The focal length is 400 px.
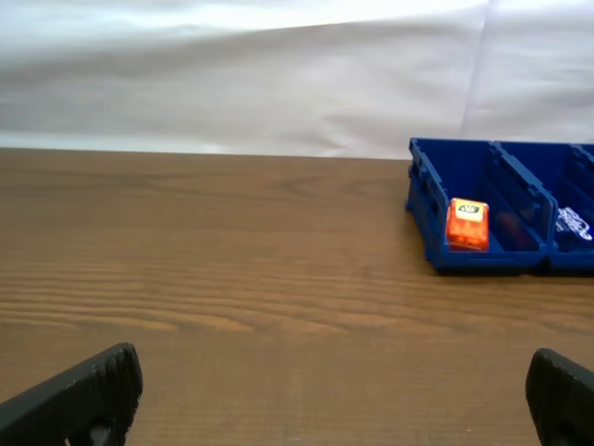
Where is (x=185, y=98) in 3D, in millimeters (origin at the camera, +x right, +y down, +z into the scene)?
(-160, -179, 590)

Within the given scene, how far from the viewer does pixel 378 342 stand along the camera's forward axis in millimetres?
314

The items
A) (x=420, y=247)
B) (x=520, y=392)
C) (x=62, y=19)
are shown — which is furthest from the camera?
(x=62, y=19)

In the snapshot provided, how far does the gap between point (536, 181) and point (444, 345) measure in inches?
7.25

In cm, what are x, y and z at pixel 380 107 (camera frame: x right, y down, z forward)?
(12.1, -16.6, 56.9)

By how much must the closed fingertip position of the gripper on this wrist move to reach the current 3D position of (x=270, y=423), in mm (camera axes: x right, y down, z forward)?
(-24, 93, 164)

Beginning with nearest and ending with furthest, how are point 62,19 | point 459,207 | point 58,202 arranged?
1. point 459,207
2. point 58,202
3. point 62,19

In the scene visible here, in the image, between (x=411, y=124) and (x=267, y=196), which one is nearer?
(x=267, y=196)

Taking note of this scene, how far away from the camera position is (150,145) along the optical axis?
0.632m

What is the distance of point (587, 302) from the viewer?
34.6 centimetres

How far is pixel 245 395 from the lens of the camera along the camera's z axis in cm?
27.7

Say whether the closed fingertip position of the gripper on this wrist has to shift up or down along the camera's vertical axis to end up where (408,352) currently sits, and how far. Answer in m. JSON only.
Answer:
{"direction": "down", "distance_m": 0.064}

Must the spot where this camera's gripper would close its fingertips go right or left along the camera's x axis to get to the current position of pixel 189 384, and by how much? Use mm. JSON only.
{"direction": "left", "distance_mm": 82}

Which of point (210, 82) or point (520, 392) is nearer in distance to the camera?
point (520, 392)

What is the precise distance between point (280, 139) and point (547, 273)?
1.306 feet

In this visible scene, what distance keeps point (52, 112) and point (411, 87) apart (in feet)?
1.722

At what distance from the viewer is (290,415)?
26.5 cm

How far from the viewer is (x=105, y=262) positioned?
1.320 ft

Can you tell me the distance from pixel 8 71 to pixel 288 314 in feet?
1.806

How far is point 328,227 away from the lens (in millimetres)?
453

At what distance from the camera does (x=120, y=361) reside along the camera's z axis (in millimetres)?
95

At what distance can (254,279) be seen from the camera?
38.1 centimetres

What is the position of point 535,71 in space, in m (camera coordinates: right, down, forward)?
(0.328, -0.208, 0.526)

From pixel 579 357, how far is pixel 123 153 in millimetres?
625

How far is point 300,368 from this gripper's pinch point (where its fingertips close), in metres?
0.211

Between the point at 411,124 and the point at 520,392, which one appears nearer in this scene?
the point at 520,392

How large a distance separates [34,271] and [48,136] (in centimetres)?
33.2
